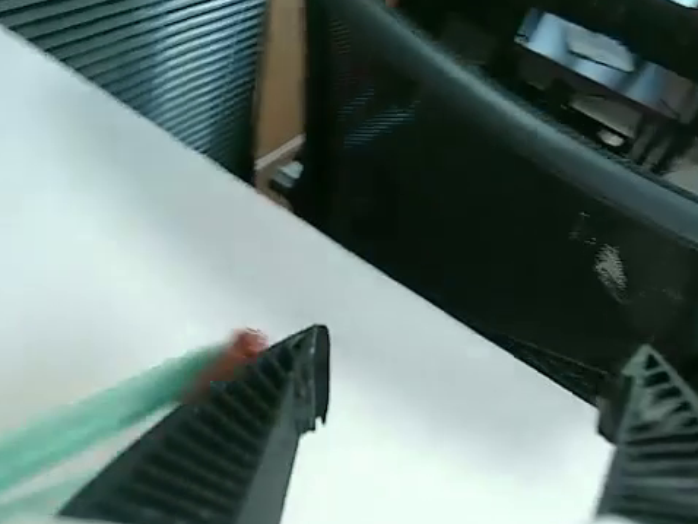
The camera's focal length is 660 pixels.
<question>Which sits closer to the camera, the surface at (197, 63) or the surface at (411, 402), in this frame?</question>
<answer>surface at (411, 402)</answer>
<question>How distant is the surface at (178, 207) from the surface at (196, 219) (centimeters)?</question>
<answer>1.7</answer>
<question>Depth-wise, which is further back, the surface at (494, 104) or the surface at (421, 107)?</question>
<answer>surface at (421, 107)</answer>
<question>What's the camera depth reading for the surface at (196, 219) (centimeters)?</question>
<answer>51.5</answer>
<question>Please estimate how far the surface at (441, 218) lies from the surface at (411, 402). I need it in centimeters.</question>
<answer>18.4</answer>
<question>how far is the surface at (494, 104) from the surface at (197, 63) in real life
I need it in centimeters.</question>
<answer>95.7</answer>
